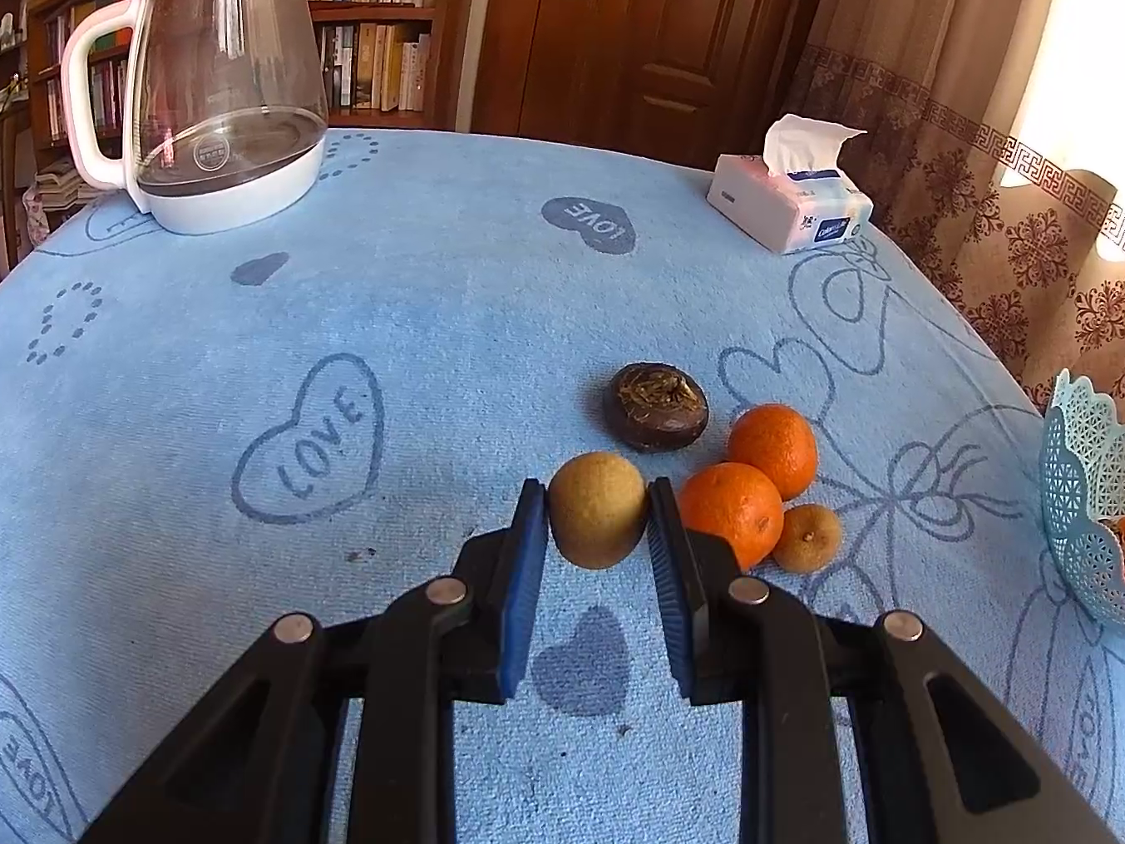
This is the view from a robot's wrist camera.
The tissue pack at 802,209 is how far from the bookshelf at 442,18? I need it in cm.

97.5 cm

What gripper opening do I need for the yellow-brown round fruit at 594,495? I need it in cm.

2.2 cm

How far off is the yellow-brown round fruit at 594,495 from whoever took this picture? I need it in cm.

11.0 cm

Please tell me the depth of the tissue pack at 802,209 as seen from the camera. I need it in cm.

34.5 cm

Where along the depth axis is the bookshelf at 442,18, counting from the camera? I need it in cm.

89.7 cm

